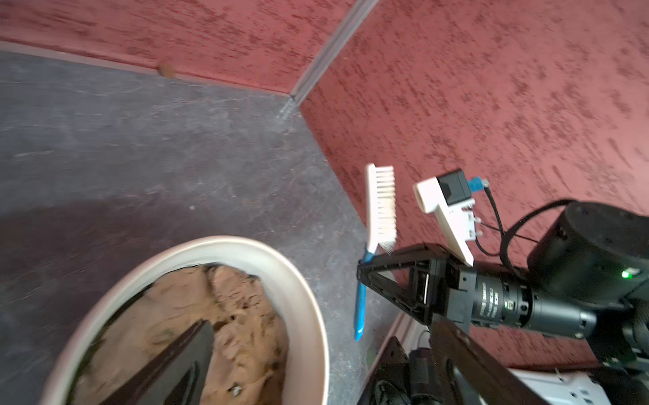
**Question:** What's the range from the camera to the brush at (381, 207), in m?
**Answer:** Roughly 0.25m

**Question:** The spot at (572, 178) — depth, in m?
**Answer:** Roughly 0.48m

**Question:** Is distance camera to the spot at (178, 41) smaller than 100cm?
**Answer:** Yes

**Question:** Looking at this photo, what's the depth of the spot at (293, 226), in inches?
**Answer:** Roughly 21in

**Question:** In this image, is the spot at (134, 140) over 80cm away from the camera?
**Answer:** No

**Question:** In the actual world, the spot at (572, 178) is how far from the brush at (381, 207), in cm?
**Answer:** Roughly 52cm

